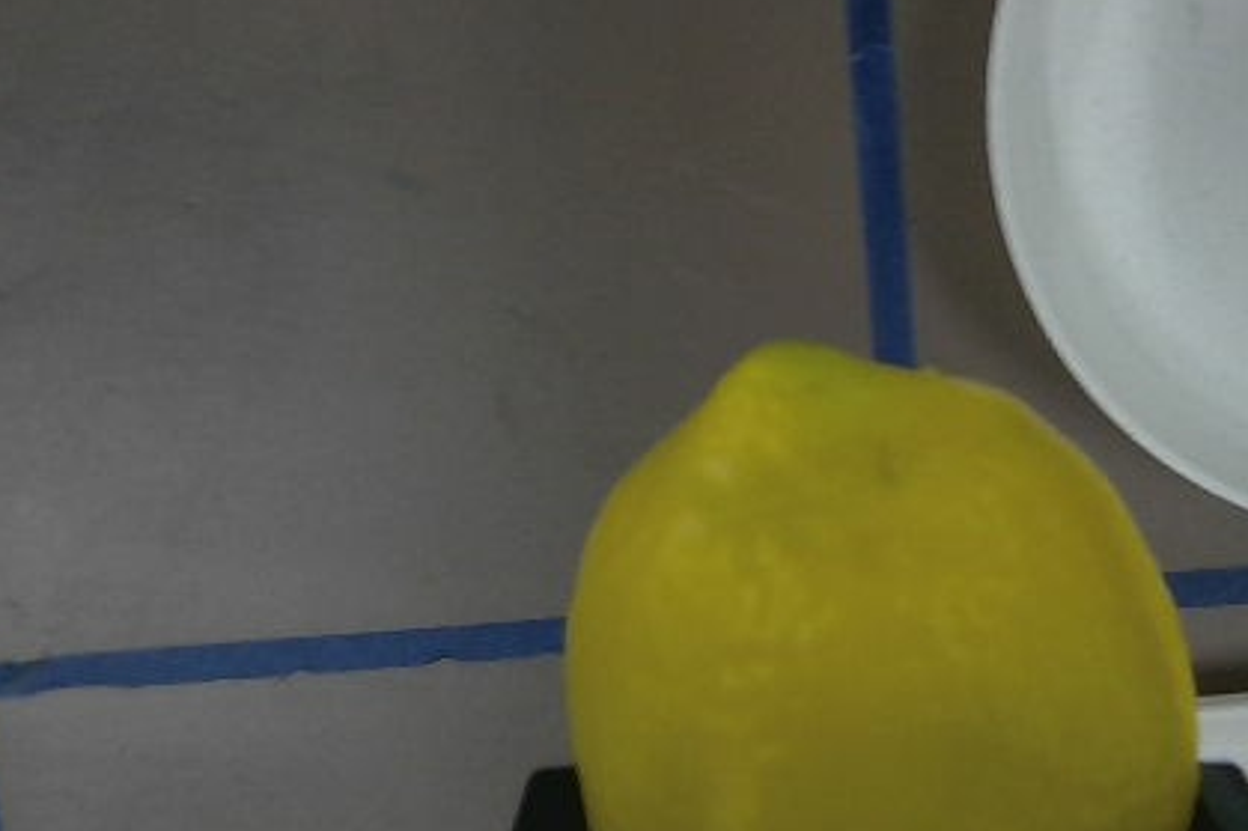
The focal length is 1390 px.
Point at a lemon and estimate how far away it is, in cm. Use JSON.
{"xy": [883, 722], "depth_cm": 12.8}
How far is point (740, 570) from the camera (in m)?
0.13
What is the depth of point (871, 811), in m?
0.13
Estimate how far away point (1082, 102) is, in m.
0.31
